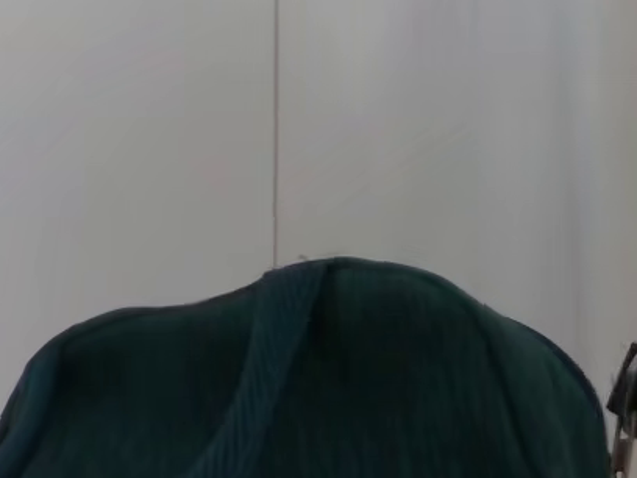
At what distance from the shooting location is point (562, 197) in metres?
1.246

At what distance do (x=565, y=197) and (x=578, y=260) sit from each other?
89 mm

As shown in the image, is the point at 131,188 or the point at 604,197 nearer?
the point at 131,188

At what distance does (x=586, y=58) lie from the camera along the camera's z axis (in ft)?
4.379

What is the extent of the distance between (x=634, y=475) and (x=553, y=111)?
1.852 ft

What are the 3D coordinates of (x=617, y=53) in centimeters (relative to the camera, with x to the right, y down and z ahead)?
(44.7, -27.9, 144.7)

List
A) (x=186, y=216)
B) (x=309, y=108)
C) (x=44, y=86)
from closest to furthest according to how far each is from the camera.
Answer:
1. (x=44, y=86)
2. (x=186, y=216)
3. (x=309, y=108)

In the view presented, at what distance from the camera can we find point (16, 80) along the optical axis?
21.95 inches

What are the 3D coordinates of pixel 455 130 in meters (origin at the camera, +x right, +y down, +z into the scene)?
(0.144, -0.115, 1.007)

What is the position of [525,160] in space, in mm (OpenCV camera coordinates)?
(247, -95, 1152)

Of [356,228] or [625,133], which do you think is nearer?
[356,228]

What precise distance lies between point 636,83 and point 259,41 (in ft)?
3.093

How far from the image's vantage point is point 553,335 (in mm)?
1198

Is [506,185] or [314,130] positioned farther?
[506,185]

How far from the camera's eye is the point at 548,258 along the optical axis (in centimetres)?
119.9

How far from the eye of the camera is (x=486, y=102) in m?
1.069

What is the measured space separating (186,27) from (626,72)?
3.234 ft

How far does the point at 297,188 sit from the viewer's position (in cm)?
78.1

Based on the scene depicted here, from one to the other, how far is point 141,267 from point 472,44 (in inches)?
21.86

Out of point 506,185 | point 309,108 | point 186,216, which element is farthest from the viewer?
point 506,185

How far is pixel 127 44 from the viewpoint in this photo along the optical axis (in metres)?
0.630

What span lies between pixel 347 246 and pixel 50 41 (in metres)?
0.347

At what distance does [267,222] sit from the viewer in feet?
2.452
